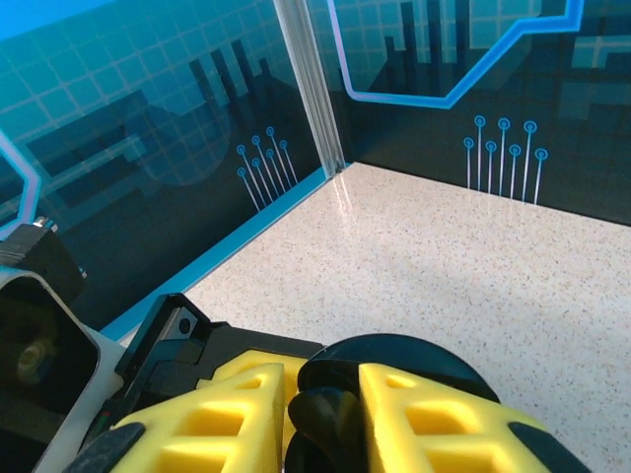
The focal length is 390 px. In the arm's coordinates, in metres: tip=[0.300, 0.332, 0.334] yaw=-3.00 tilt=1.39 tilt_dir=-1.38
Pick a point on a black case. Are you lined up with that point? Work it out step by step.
Black case: at (394, 353)
Where the gripper would land if lowered vertically: (322, 383)
Offset right in the picture ≈ 0.019 m
Offset up in the picture ≈ 0.003 m
Picture right, in the arm's axes = (cos(yaw), sin(yaw)) = (cos(-3.00), sin(-3.00)) = (-0.990, -0.141)
Picture up, in the arm's axes = (-sin(yaw), cos(yaw)) = (0.141, -0.990)
Move = offset right · picture right + offset up · picture up = 0.019 · (-0.990, -0.141) + 0.003 · (0.141, -0.990) = (-0.018, -0.006) m
Goal = tip + move = (0.300, 0.332) + (-0.018, -0.006) = (0.282, 0.326) m
Distance to move = √((-0.018)² + (-0.006)²) = 0.019 m
Lined up (within 0.02 m)? 0.019 < 0.02, so yes
